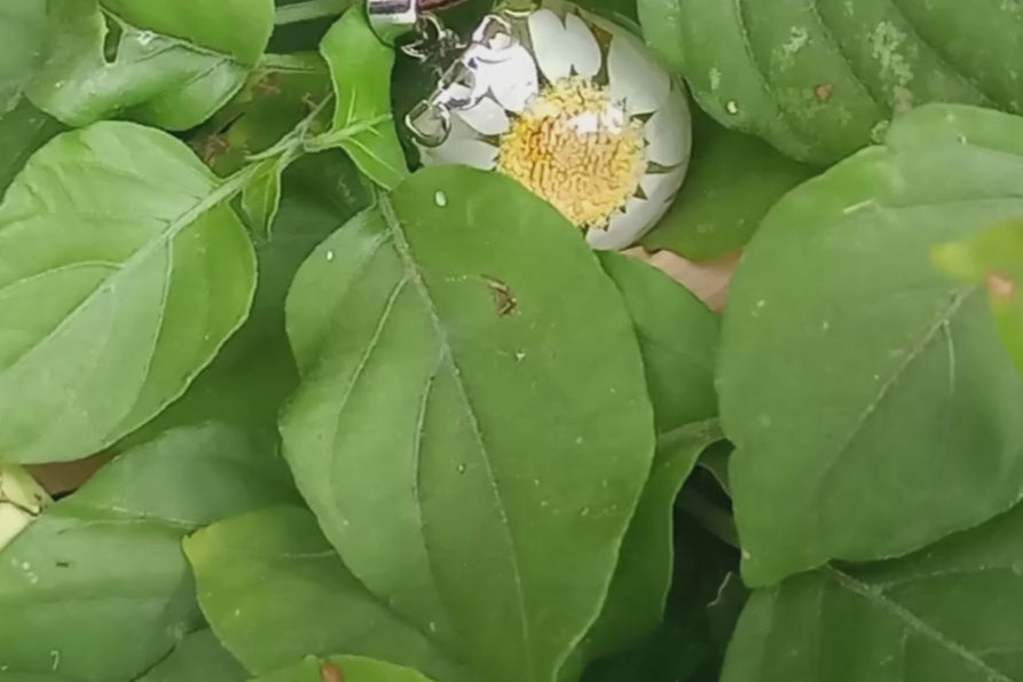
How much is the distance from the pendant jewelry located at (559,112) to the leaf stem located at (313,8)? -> Roughly 28 millimetres
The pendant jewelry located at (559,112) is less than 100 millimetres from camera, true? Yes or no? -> No
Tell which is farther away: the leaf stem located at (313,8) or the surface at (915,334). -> The leaf stem located at (313,8)
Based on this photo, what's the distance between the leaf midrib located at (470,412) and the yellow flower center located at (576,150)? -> Roughly 28 millimetres
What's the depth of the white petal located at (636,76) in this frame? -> Roughly 214 millimetres
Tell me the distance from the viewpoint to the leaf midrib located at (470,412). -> Roughly 196 millimetres
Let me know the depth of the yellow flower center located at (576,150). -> Roughly 210 millimetres
